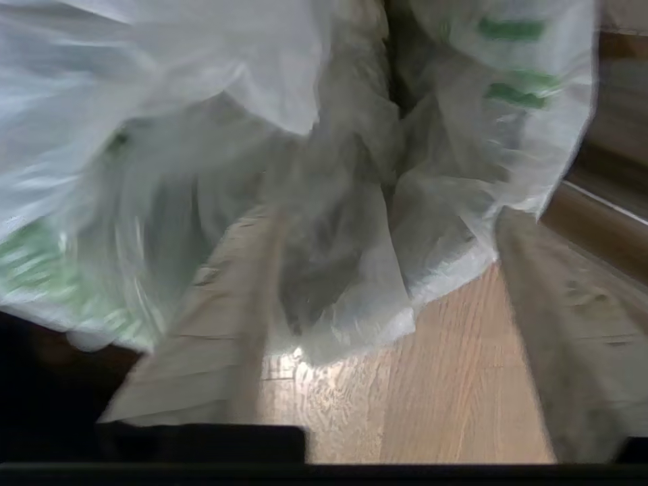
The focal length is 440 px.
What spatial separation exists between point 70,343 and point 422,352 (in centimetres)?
43.2

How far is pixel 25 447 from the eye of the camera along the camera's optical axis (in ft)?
1.21

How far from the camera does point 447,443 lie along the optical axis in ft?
2.15

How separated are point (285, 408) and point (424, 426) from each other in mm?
212

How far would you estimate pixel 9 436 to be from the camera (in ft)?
1.23

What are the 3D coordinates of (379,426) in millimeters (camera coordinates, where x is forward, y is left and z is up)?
(629, -82, -269)

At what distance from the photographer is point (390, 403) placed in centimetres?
61.3

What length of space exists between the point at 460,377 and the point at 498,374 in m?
0.06

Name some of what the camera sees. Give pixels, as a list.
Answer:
- bag (352, 202)

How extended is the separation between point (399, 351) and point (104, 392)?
1.210 feet

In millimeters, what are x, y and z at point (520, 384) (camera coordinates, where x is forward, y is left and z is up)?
(620, -290, -209)

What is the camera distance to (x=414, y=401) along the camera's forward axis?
0.61 meters

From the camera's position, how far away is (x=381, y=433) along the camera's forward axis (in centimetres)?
63.5

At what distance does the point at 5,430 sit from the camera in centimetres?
38.4

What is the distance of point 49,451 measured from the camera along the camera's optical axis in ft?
1.22
